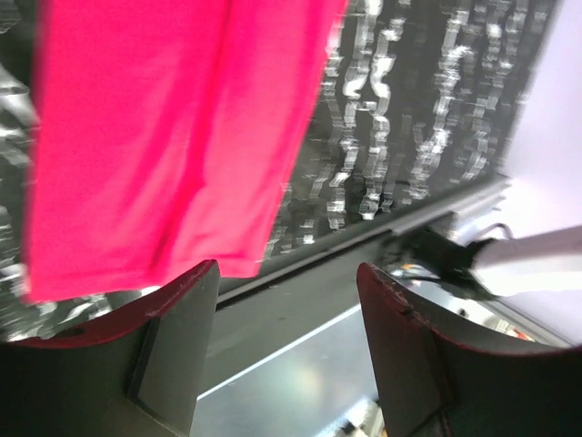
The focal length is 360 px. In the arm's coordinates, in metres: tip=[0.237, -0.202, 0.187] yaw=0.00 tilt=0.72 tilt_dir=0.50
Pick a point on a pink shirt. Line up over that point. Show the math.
Pink shirt: pixel (172, 137)
Spot straight below the gripper: (149, 150)
Gap right in the image ≈ 0.019 m
Gap up in the image ≈ 0.008 m
Image right, in the arm's axes = (cos(yaw), sin(yaw)) = (cos(0.00), sin(0.00)) = (1.000, 0.000)
Image up, in the arm's axes = (-sin(yaw), cos(yaw)) = (0.000, 1.000)
Move = gap right × image right + gap up × image up = 0.019 × (1.000, 0.000) + 0.008 × (0.000, 1.000) = (0.019, 0.008) m
New position = tip + move = (0.237, -0.202) + (0.019, 0.008) = (0.256, -0.194) m
Length of the move = √(0.019² + 0.008²) = 0.021 m
Already lined up (within 0.02 m)? 0.021 ≥ 0.02, so no
